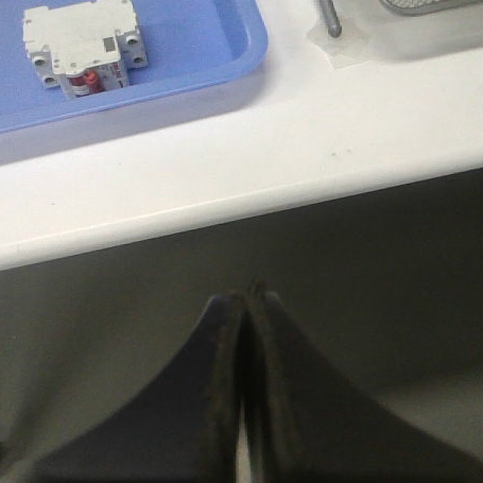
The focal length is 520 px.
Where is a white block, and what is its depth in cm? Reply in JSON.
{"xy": [80, 52], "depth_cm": 34.9}
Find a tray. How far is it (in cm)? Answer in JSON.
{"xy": [220, 35], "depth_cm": 39.9}
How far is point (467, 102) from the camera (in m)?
0.36
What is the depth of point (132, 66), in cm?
38.2
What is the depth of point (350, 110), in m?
0.37
